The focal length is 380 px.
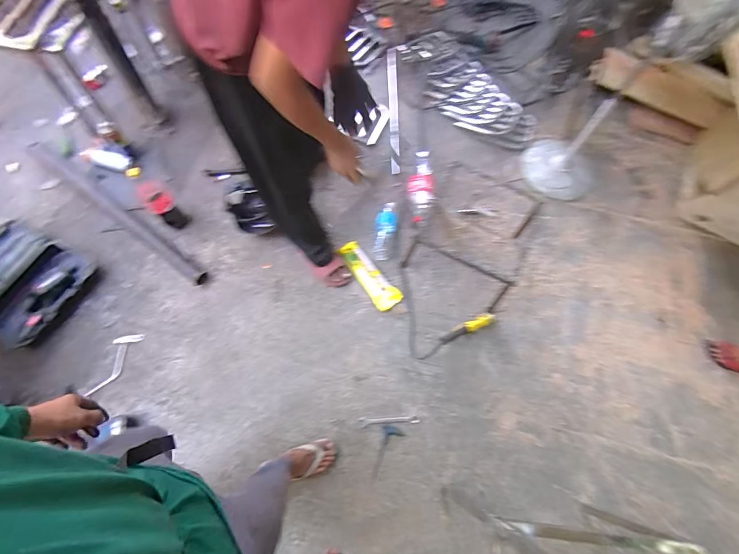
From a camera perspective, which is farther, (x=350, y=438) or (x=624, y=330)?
(x=624, y=330)

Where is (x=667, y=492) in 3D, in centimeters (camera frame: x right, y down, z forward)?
(104.6, 75.6, 132.1)

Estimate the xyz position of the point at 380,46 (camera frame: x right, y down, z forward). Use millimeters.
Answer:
(58, -1229, 2003)

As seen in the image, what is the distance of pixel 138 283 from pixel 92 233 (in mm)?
322

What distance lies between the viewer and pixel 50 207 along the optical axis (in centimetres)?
165.1

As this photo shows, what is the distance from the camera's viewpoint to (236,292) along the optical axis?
157.8cm

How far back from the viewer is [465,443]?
1.336 meters

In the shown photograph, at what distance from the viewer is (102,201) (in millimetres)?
1704

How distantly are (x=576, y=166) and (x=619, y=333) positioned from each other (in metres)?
0.766

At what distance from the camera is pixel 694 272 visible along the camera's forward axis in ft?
5.358

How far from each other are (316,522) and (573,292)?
1.291 meters

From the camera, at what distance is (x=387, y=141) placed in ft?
5.709

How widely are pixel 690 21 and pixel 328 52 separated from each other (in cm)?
117.9

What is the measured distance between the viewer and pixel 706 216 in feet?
5.477

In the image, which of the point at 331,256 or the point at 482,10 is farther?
the point at 482,10

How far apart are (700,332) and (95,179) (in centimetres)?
267.3

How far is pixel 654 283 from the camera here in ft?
5.228

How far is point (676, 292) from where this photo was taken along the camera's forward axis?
1593 mm

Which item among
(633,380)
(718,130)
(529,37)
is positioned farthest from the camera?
(529,37)

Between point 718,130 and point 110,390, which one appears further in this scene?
point 718,130

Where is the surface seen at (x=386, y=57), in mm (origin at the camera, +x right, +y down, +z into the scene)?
(91, -1164, 1997)

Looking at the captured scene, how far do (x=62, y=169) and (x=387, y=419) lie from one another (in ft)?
5.886

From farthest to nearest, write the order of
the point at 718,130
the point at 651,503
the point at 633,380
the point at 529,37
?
the point at 529,37 → the point at 718,130 → the point at 633,380 → the point at 651,503
